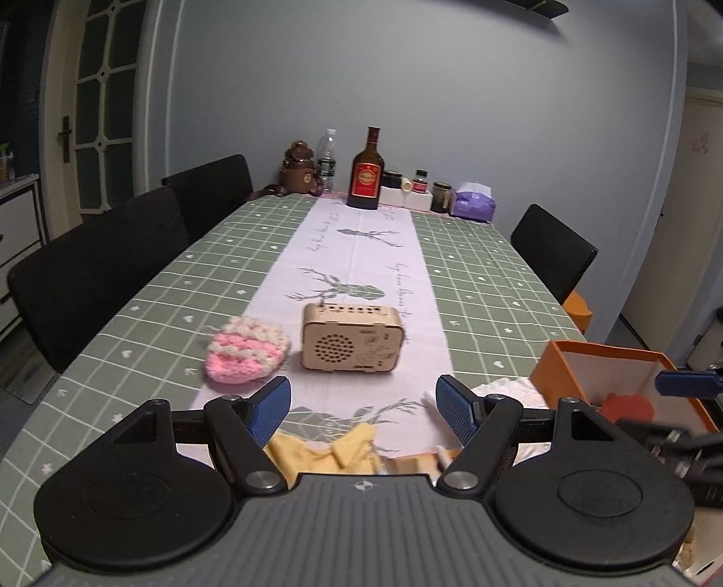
Q1. Hit the purple tissue pack sideways toward the nearest side edge of the frame. Which way is that, right or left?
A1. right

Q2. If depth is the z coordinate along the optical axis, pointing away from the lens, is the depth of the wooden radio higher than that of the brown bottle near (367, 168)?
A2. no

Q3. Turned a quarter turn counterclockwise, would the purple tissue pack sit above the wooden radio in the picture?
A3. yes

Q4. Judging sizes from this photo as if everything were the same distance away, would you underestimate or overestimate the size of the wooden radio relative to the brown bottle near (367, 168)?
A4. overestimate

